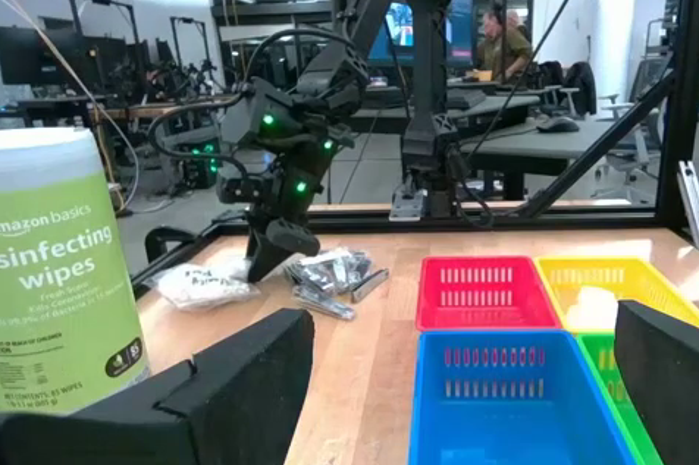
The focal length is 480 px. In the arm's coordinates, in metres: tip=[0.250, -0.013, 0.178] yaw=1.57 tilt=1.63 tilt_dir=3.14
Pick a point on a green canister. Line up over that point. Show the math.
Green canister: at (44, 266)
Where the gripper would land: below the picture
Error right in the picture ≈ -0.270 m
Error up in the picture ≈ 0.203 m
Picture right, in the arm's axes = (cos(yaw), sin(yaw)) = (cos(1.57), sin(1.57)) = (0.001, 1.000)
Picture up, in the arm's axes = (-sin(yaw), cos(yaw)) = (-1.000, 0.001)
Move = error right * picture right + error up * picture up = -0.270 * (0.001, 1.000) + 0.203 * (-1.000, 0.001) = (-0.203, -0.270) m
Goal = tip + move = (0.250, -0.013) + (-0.203, -0.270) = (0.047, -0.283) m
Distance to move = sqrt((-0.203)^2 + (-0.270)^2) = 0.338 m
Lined up before the move (within 0.02 m)? 0.338 >= 0.02, so no
